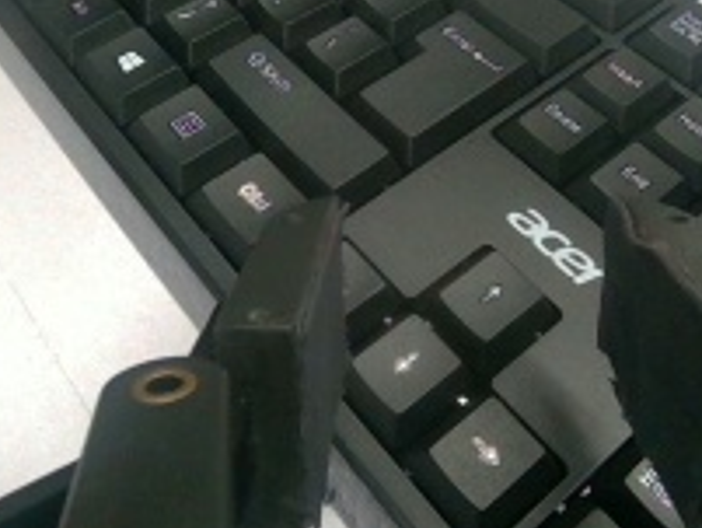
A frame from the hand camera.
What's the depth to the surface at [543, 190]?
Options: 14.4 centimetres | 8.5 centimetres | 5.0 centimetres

14.4 centimetres

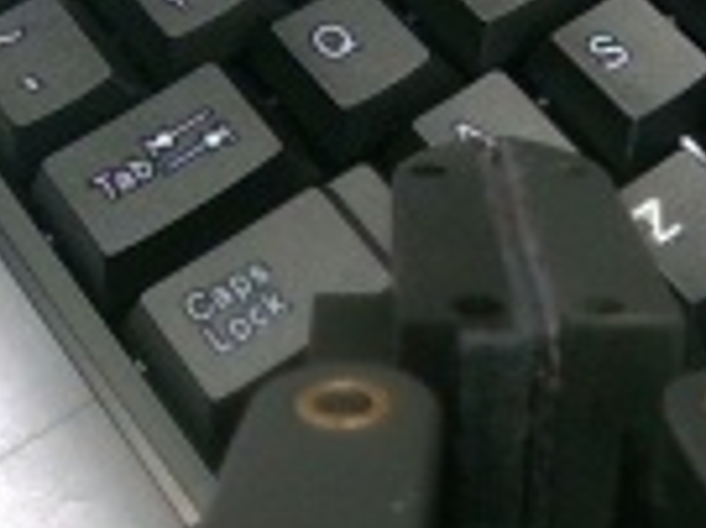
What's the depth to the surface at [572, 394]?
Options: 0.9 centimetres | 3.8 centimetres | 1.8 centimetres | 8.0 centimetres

8.0 centimetres

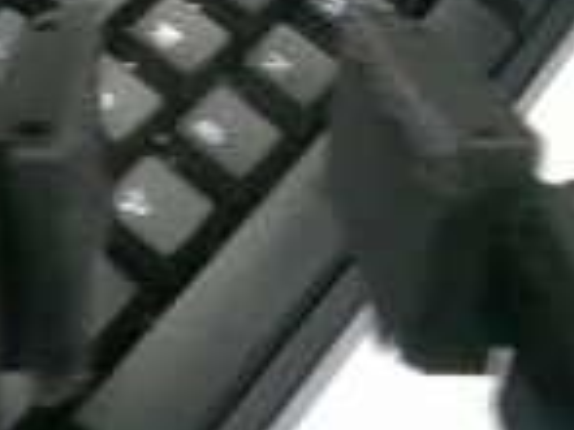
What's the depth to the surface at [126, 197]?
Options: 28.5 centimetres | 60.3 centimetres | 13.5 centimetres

13.5 centimetres

